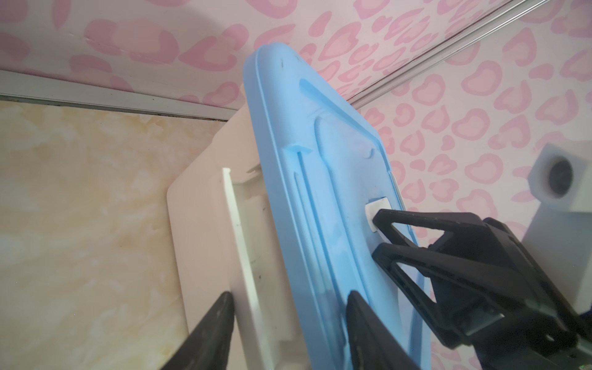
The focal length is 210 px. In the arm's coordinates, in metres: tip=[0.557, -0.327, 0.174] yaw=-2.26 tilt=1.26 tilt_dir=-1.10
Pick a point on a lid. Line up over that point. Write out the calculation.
Lid: pixel (325, 166)
Spot straight below the gripper: (286, 304)
Error right in the picture ≈ 0.015 m
Error up in the picture ≈ 0.075 m
Picture right, in the arm's axes = (cos(yaw), sin(yaw)) = (cos(-2.26), sin(-2.26)) = (-0.636, -0.772)
Picture up, in the arm's axes = (-sin(yaw), cos(yaw)) = (0.772, -0.636)
Move = error right × picture right + error up × picture up = 0.015 × (-0.636, -0.772) + 0.075 × (0.772, -0.636) = (0.048, -0.059) m
Goal = tip + move = (0.557, -0.327) + (0.048, -0.059) = (0.605, -0.386) m
Length of the move = √(0.048² + (-0.059)²) = 0.076 m
Lined up before moving (within 0.02 m)? 0.076 ≥ 0.02, so no
